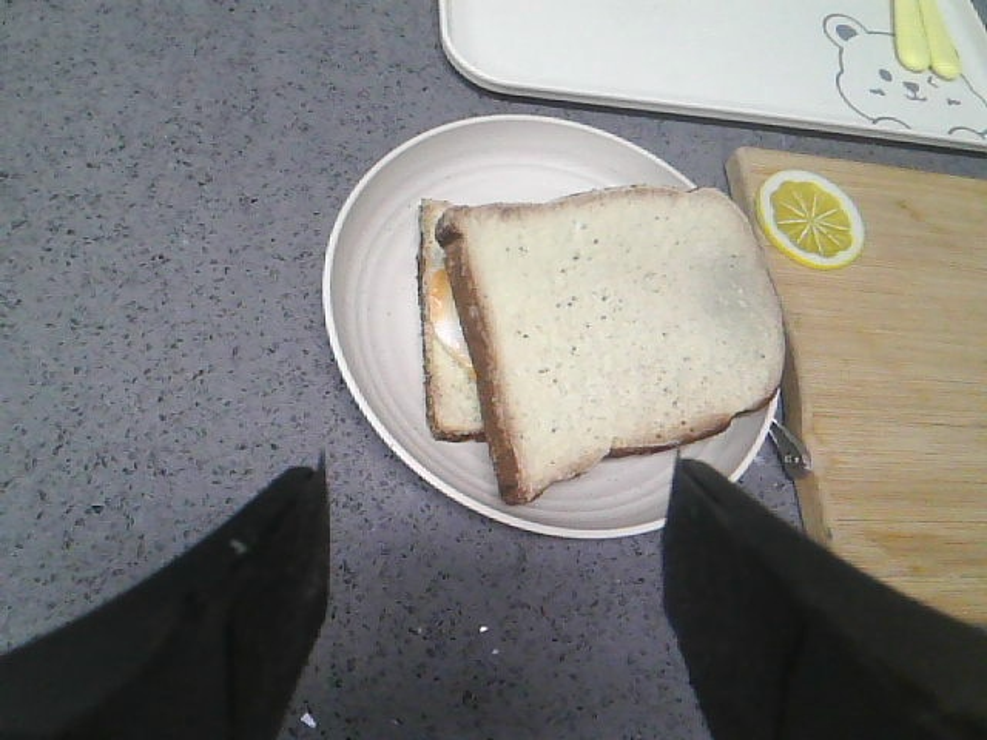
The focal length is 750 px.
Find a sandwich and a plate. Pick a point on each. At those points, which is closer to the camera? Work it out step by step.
Sandwich: at (594, 341), depth ≈ 29.5 cm
Plate: at (378, 278), depth ≈ 32.7 cm
Compare the depths: 29.5 < 32.7
Answer: sandwich
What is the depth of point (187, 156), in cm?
33.7
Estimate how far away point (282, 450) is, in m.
0.288
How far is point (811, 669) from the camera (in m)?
0.075
